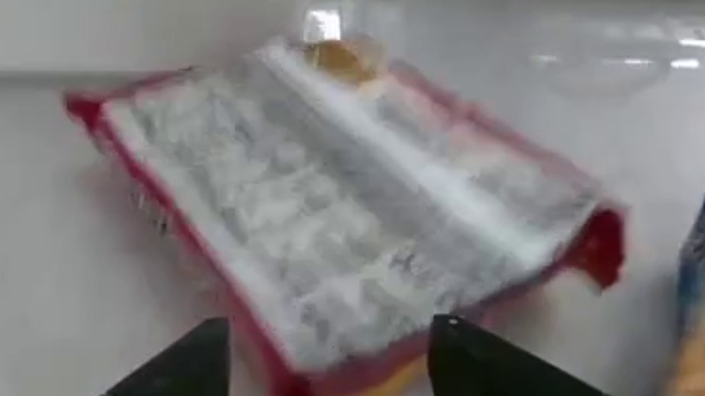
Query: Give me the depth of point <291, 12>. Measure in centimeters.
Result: Approx. 22.7 cm.
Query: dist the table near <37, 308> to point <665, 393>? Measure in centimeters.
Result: Approx. 15.1 cm.
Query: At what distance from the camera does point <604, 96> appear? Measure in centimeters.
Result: Approx. 27.8 cm.
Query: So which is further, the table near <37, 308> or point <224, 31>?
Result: Point <224, 31>.
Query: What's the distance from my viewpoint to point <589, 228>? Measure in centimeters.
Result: Approx. 16.0 cm.
